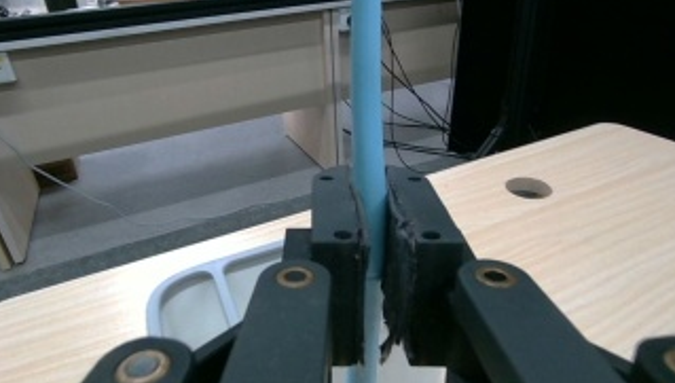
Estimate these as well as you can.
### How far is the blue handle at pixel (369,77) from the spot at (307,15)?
157.4 centimeters

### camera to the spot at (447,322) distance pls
8.2 centimeters

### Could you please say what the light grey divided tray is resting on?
The wooden table

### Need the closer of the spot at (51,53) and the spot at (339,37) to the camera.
the spot at (51,53)

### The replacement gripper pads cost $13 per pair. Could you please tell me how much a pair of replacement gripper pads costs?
$13 per pair

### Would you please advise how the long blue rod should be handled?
Hold it firmly but gently between the jaws and keep it upright so it doesn't slip.

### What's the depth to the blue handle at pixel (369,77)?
9.5 centimeters

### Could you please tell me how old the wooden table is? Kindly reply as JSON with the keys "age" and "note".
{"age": null, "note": "The table's age can't be told from the photo."}

